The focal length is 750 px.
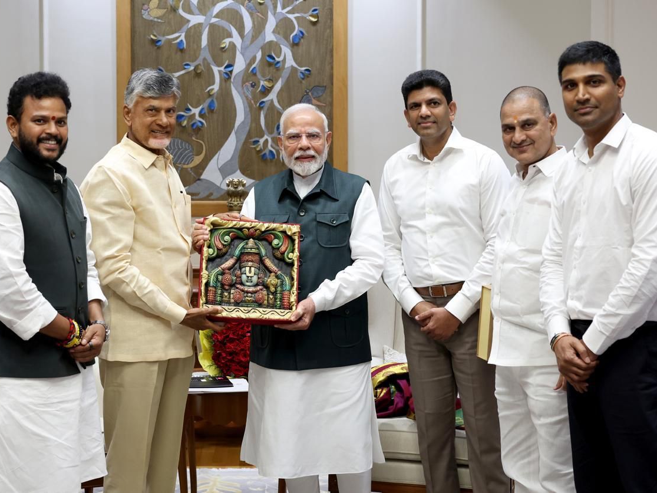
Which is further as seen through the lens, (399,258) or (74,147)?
(74,147)

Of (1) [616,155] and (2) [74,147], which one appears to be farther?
(2) [74,147]

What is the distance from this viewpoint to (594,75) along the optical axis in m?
2.25

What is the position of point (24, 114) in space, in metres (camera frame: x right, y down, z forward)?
(-0.92, -0.40, 2.27)

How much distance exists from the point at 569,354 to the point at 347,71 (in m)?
3.22

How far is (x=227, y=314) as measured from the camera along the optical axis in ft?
8.93

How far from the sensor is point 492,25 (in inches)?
192

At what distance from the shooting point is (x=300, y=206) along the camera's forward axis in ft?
9.69

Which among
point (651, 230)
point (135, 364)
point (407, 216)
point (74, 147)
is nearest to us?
point (651, 230)

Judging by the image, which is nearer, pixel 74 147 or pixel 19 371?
pixel 19 371

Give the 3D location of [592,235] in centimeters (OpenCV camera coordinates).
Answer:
(78, -3, 224)

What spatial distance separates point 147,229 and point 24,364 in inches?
27.7

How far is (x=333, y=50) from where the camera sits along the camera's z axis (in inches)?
197

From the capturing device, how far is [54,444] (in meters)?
2.17

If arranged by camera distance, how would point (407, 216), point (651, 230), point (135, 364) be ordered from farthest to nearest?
1. point (407, 216)
2. point (135, 364)
3. point (651, 230)

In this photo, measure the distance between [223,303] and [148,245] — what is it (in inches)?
13.4

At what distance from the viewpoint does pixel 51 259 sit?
225cm

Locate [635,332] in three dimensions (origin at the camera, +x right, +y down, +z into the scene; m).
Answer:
(0.87, 0.24, 2.14)

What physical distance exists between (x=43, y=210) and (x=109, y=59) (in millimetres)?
3019

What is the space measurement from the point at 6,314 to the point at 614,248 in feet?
5.73

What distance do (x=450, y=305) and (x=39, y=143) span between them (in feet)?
5.31

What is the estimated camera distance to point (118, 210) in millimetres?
2622

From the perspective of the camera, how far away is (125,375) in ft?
8.68
